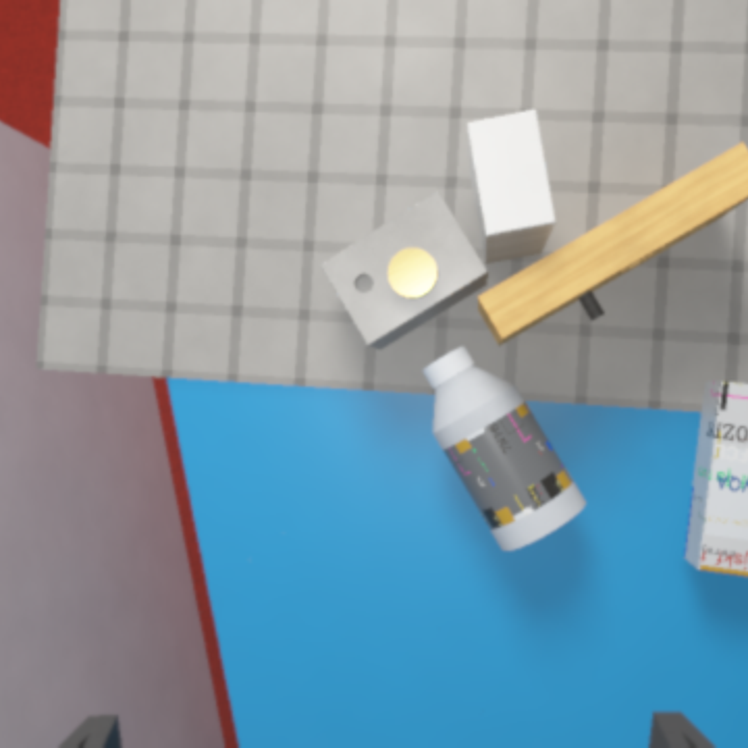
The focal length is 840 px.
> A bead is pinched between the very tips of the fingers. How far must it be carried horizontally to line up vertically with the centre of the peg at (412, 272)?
12.3 cm
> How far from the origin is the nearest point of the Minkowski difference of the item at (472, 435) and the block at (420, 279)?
2.7 cm
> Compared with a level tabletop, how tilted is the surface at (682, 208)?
0 deg
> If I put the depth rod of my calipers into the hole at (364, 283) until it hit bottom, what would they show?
0.6 cm
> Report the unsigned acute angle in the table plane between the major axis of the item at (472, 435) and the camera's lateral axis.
59 deg
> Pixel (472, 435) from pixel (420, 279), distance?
9.5 cm
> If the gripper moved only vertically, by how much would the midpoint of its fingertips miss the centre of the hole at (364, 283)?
12.7 cm
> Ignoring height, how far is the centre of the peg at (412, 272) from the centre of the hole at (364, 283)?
2.9 cm
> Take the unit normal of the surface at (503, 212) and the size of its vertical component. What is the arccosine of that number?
0 deg
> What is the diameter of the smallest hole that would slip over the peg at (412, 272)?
2.8 cm
